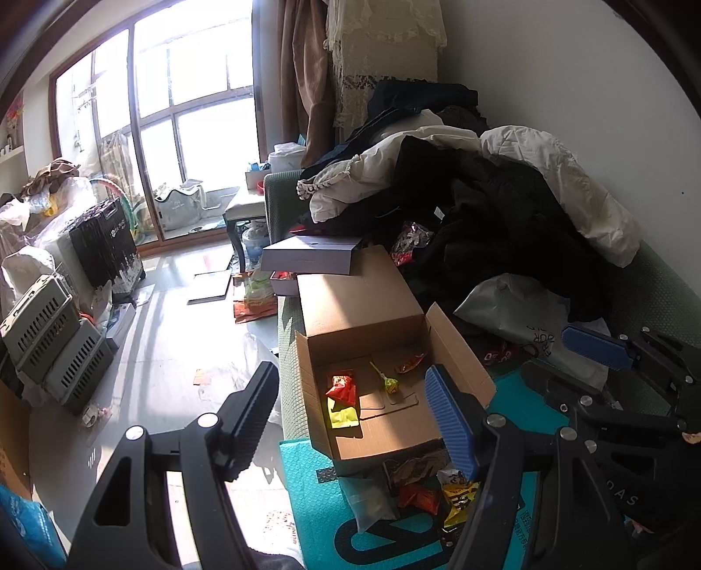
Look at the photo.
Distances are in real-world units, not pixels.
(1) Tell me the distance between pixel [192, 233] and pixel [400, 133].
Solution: 190.8 cm
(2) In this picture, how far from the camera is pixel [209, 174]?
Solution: 236.2 cm
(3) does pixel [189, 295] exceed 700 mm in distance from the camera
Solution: Yes
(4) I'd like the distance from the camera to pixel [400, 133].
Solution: 54.3 cm
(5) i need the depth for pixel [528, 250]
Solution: 40.5 cm
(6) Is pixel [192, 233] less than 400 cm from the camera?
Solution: Yes
